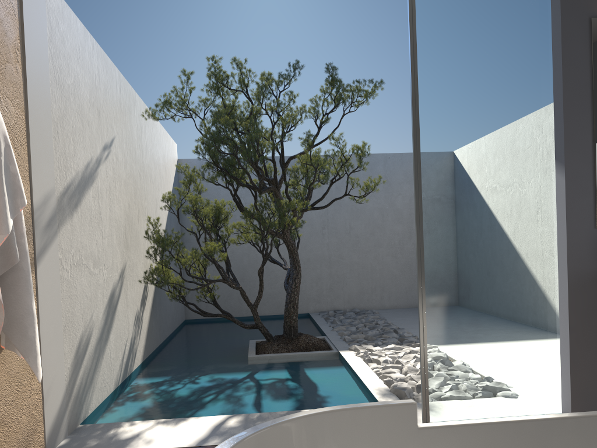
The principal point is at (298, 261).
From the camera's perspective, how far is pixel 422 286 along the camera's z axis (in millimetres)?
3187

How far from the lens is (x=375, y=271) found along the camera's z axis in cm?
913

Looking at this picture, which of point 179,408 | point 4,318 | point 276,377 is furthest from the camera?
point 276,377

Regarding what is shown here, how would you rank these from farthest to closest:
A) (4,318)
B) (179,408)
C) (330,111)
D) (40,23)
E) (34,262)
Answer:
(330,111), (179,408), (40,23), (34,262), (4,318)

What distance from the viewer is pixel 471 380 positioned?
3.24m

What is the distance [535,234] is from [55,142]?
3.16m

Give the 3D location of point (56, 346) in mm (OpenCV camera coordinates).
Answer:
(-1528, 538, 3252)

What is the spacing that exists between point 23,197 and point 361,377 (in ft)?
10.1

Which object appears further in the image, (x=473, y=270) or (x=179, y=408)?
(x=179, y=408)

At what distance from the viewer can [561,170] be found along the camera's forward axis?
3.17 metres

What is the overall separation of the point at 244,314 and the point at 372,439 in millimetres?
7596

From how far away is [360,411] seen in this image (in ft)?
4.81

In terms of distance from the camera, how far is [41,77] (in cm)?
319

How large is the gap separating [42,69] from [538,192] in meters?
3.19

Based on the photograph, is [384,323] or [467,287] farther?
[384,323]

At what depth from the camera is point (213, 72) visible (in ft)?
17.8

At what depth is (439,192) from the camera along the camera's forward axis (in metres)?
3.19

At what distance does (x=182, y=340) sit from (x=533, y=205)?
16.8 ft

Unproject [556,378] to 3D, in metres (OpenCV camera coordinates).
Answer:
(1.64, 0.74, 3.28)

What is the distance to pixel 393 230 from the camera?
9.14 m

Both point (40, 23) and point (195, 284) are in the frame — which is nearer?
point (40, 23)

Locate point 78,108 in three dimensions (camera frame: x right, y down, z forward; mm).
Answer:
(-1653, -1149, 3884)

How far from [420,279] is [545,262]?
815 millimetres
